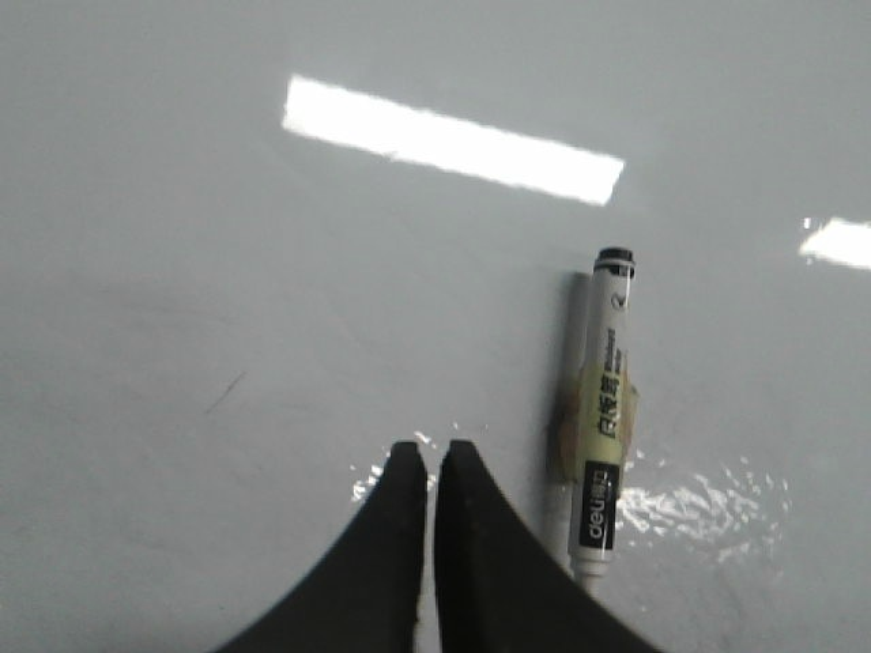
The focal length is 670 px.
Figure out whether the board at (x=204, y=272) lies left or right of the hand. left
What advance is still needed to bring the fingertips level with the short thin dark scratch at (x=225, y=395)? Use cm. 8.9 centimetres
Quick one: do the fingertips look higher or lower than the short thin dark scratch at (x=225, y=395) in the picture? lower
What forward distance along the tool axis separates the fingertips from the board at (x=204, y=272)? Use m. 0.106 metres
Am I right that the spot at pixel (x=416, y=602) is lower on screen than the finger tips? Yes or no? yes
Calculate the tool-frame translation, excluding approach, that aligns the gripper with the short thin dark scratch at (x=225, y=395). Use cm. left: 6.4 centimetres; down: 3.0 centimetres
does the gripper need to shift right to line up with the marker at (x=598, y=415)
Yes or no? yes
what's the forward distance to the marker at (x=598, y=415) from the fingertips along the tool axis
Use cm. 11.2 centimetres
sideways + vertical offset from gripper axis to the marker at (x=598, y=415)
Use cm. right: 6.0 centimetres; down: 5.1 centimetres
